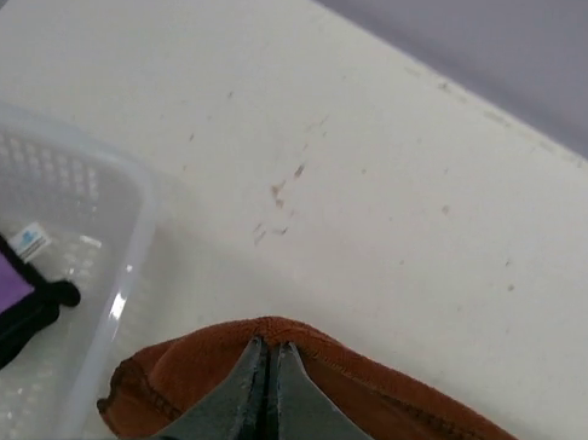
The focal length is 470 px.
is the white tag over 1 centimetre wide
Yes
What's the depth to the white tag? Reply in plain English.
Estimated at 34.4 centimetres.
